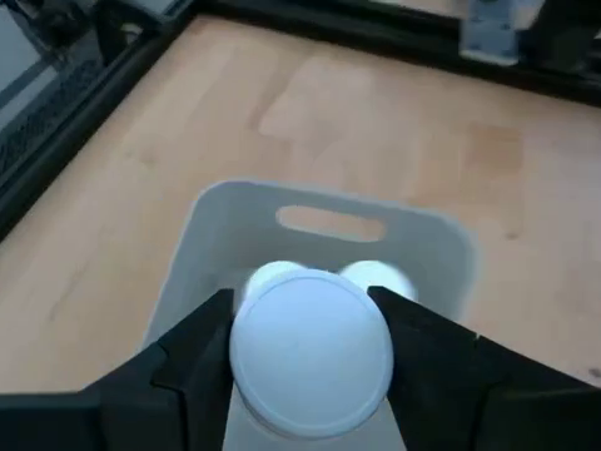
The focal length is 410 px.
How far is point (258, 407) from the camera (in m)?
0.082
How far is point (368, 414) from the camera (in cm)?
8.2
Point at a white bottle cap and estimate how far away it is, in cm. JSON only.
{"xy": [312, 357], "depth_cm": 8.6}
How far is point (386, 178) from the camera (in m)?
0.325
